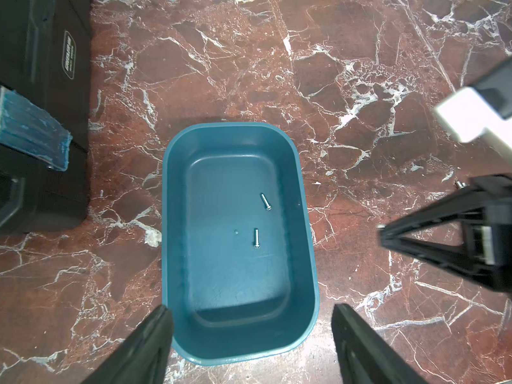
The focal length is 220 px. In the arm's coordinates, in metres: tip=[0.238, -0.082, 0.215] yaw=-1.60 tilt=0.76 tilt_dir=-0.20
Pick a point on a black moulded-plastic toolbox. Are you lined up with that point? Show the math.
Black moulded-plastic toolbox: pixel (12, 42)
Where the gripper would land if lowered straight down: (227, 275)
Error right in the image ≈ -0.206 m
Error up in the image ≈ 0.199 m
Image right, in the arm's axes = (cos(yaw), sin(yaw)) = (cos(-1.60), sin(-1.60)) = (-0.029, -1.000)
Image up, in the arm's axes = (-sin(yaw), cos(yaw)) = (1.000, -0.029)
Move = error right * image right + error up * image up = -0.206 * (-0.029, -1.000) + 0.199 * (1.000, -0.029) = (0.205, 0.200) m
Goal = tip + move = (0.238, -0.082) + (0.205, 0.200) = (0.443, 0.118) m
Length of the move = sqrt(0.205^2 + 0.200^2) = 0.286 m
Lined up (within 0.02 m)? 0.286 >= 0.02, so no
